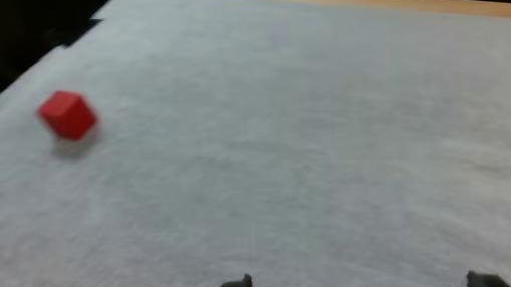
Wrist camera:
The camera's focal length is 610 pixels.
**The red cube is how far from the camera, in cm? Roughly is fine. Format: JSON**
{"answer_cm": 68}

